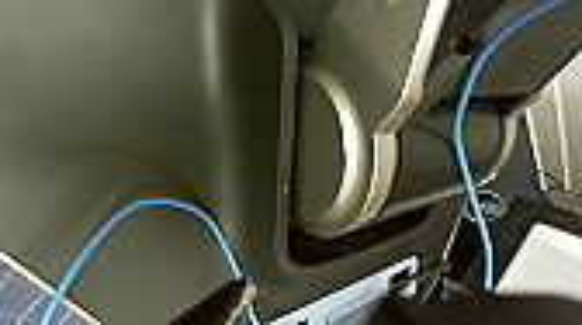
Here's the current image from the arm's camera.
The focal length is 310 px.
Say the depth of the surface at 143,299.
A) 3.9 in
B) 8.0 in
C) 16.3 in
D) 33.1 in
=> B
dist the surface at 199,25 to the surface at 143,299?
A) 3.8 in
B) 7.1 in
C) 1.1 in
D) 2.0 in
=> B
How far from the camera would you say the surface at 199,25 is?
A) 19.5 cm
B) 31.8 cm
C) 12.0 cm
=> A
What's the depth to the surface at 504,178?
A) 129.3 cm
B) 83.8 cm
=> A
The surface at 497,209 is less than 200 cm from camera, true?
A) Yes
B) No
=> A
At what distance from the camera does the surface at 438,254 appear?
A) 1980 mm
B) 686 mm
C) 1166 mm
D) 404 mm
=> D
